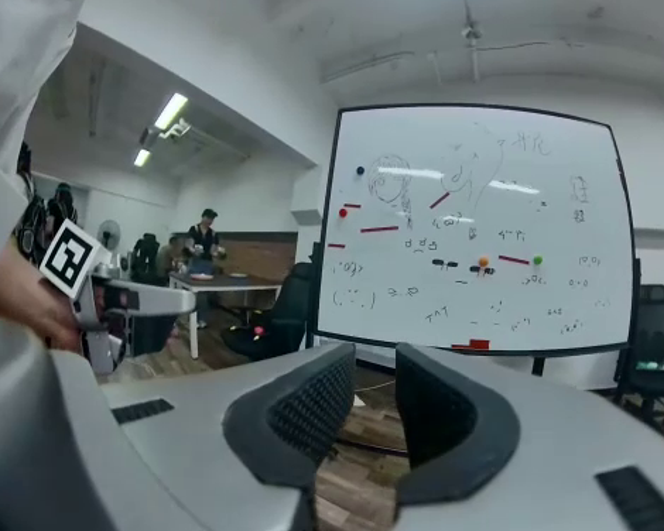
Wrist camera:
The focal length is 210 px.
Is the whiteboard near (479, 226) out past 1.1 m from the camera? no
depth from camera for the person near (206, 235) roughly 3.15 m
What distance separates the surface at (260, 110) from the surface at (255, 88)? roughly 0.21 m
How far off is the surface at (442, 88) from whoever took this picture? roughly 1.65 m
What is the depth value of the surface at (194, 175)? roughly 4.96 m
